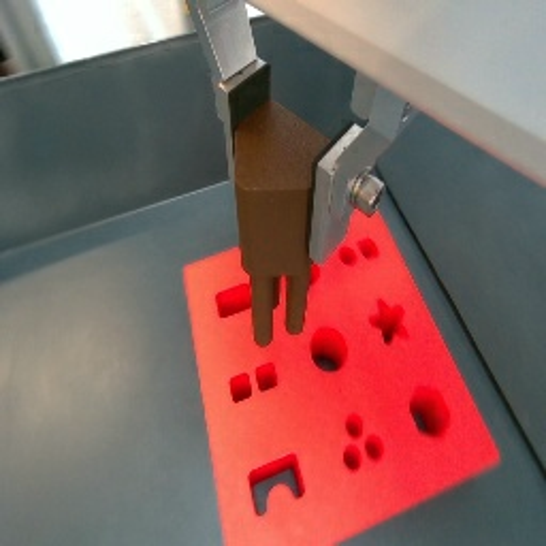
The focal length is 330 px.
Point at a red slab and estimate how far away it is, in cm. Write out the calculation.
Position in the image: (391, 423)
Opposite edges: (206, 416), (447, 351)
Size in the image = sqrt((447 - 206)^2 + (416 - 351)^2) = 250 px
Real size ≈ 22.9 cm
Distance from the camera = focal length * real size / size in the image = 330 * 22.9 / 250 = 30.2 cm
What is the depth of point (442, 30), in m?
0.063
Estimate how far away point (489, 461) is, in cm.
27.2
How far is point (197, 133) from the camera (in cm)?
44.1
